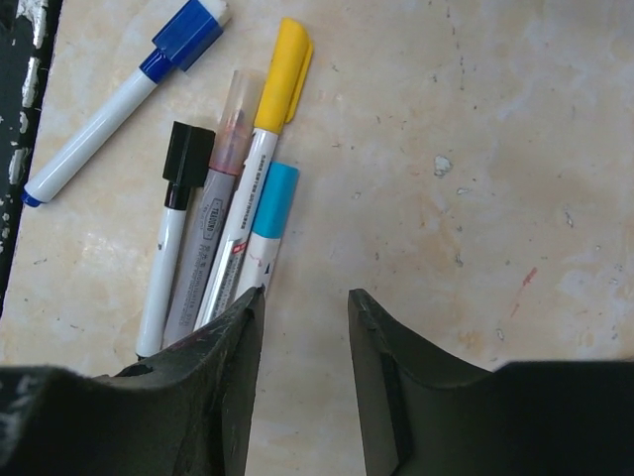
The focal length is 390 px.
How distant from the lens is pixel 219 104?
6.21 inches

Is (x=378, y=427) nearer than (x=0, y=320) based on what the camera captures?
Yes

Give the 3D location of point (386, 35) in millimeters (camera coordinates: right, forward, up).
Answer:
(29, 157, 84)

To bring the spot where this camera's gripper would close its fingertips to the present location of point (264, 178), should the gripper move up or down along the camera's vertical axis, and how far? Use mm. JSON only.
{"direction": "up", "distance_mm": 45}

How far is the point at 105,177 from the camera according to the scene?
0.528 ft

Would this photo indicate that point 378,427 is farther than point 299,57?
No

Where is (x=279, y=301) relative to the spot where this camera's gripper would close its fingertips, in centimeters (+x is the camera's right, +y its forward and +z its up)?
(-1.3, 2.6, -0.7)

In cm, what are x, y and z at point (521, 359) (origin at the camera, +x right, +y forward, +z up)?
(10.3, 19.3, -5.9)

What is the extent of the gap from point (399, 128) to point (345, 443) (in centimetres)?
15.1

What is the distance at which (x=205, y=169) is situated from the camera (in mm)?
155

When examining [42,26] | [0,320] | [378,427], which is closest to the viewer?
[378,427]

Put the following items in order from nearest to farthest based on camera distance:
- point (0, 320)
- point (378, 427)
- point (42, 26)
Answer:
point (378, 427)
point (42, 26)
point (0, 320)

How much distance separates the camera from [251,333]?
11.3 cm

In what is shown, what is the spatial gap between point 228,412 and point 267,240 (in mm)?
85

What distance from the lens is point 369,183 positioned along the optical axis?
16.8 centimetres

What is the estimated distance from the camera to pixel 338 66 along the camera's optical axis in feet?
0.519

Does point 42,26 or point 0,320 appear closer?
point 42,26

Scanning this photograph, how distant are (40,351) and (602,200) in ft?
0.866

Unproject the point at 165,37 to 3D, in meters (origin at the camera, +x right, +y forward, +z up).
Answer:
(-0.056, 0.142, 0.075)

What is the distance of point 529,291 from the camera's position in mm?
181

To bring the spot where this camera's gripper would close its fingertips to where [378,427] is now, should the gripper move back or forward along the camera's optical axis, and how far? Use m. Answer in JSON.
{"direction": "back", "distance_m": 0.066}

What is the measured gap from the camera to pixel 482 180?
170 mm

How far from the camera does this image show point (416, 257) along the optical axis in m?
0.175

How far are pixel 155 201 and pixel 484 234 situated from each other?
14.5 cm

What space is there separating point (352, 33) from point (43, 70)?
4.88 inches

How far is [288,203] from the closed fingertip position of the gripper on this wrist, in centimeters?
3.9

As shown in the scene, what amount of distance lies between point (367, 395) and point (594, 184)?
0.149 metres
